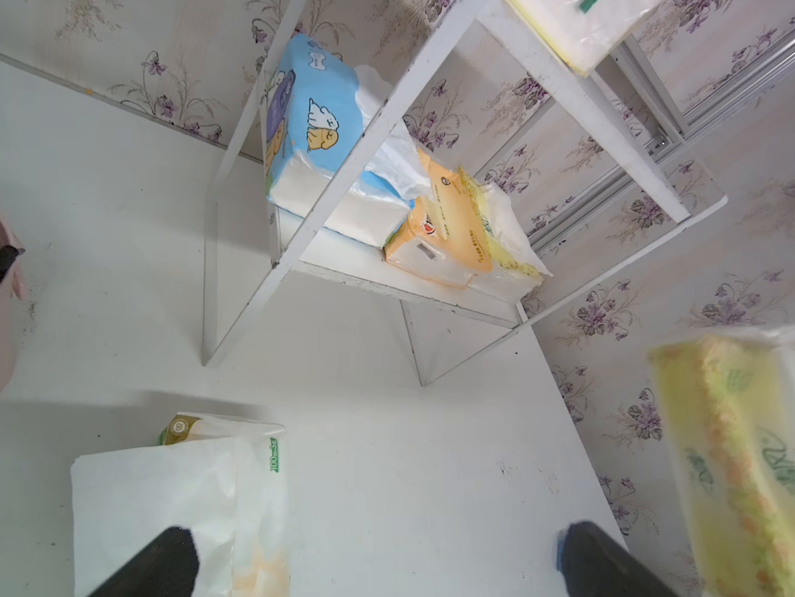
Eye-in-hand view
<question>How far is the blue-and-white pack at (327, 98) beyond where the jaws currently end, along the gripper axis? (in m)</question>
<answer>0.243 m</answer>
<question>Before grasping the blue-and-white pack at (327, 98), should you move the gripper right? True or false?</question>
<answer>false</answer>
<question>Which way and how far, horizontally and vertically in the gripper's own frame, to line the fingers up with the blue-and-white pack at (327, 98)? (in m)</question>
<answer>left: 0.039 m / up: 0.096 m</answer>
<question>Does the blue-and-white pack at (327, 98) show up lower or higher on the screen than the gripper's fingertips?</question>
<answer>higher</answer>
